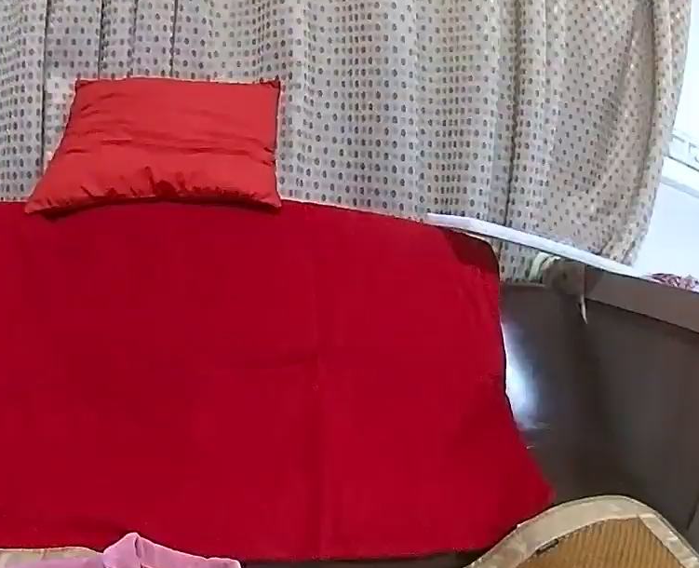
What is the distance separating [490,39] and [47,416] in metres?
1.072

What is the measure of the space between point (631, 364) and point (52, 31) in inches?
47.48

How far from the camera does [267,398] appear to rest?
72.8cm

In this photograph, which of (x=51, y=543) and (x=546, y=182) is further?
(x=546, y=182)

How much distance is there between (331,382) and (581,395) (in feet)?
1.587

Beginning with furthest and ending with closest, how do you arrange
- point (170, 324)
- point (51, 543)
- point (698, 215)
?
1. point (698, 215)
2. point (170, 324)
3. point (51, 543)

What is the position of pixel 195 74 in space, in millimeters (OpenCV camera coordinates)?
(-283, -432, 1075)

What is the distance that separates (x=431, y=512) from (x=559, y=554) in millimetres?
185

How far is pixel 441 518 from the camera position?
70.8 cm

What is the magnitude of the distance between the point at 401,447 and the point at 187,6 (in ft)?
3.020

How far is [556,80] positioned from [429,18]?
30.9 centimetres

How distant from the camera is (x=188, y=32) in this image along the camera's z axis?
1052 millimetres

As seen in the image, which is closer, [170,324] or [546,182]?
[170,324]

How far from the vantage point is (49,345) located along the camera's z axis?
70.7cm

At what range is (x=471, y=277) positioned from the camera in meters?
0.925

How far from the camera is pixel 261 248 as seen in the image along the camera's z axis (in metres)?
0.817

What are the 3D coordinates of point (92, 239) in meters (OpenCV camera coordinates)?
(-0.367, -0.076, 0.776)

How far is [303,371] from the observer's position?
75.5cm

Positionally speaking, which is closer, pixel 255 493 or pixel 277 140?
pixel 255 493

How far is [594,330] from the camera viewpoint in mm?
1014

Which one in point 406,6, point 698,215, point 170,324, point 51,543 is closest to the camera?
point 51,543

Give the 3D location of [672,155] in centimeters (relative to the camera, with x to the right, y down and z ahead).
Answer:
(85.8, -37.8, 131.4)

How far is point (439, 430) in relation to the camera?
30.66 inches
